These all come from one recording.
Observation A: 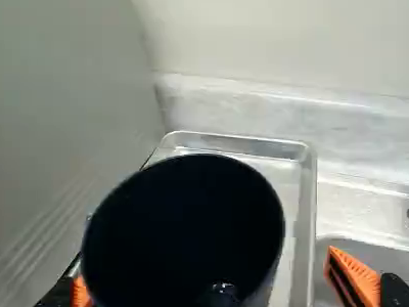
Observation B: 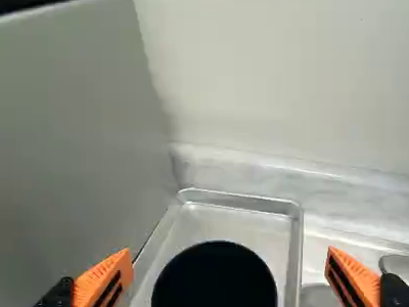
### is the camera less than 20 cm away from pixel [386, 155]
No

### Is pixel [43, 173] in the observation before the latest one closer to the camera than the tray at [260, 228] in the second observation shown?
Yes

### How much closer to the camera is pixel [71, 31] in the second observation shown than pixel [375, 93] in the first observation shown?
7.7 cm

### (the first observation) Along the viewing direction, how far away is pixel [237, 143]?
38.5 cm

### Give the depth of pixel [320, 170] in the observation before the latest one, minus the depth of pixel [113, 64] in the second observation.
6.7 cm

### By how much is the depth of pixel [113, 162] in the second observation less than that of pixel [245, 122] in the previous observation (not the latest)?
8.1 cm

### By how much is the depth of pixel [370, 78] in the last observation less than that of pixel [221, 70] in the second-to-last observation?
6.5 cm

